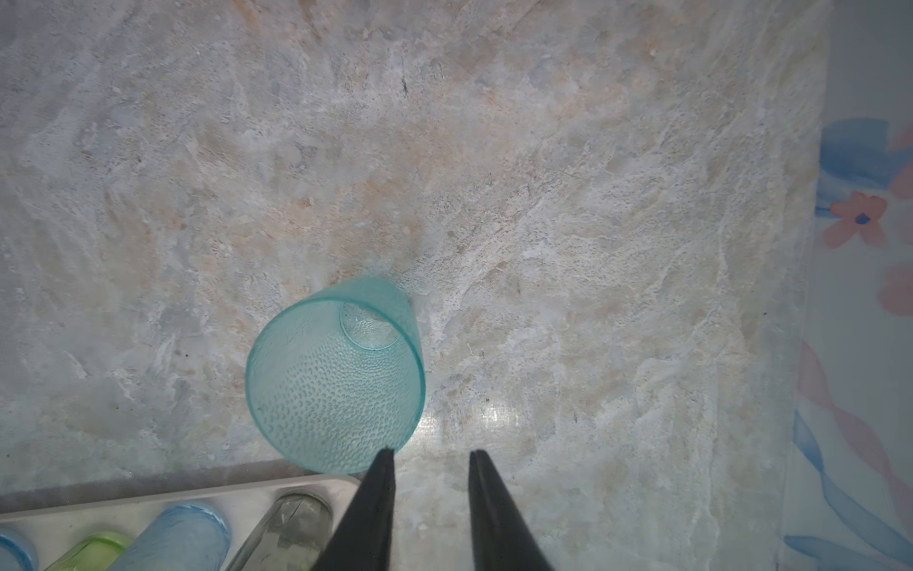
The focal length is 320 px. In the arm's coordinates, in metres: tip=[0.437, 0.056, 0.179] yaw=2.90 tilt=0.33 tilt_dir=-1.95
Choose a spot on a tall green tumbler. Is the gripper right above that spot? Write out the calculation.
Tall green tumbler: at (359, 336)
Where the gripper would land: (429, 323)
Offset right in the image ≈ -0.056 m
Offset up in the image ≈ -0.010 m
Image right, in the arm's axes = (cos(yaw), sin(yaw)) = (cos(2.90), sin(2.90)) = (-0.971, 0.239)
Image up, in the arm's axes = (-sin(yaw), cos(yaw)) = (-0.239, -0.971)
Move = offset right × image right + offset up × image up = -0.056 × (-0.971, 0.239) + (-0.010) × (-0.239, -0.971) = (0.057, -0.004) m
New position = tip + move = (0.437, 0.056) + (0.057, -0.004) = (0.494, 0.052) m
Length of the move = √(0.057² + (-0.004)²) = 0.057 m
Lined up (within 0.02 m)? 0.057 ≥ 0.02, so no
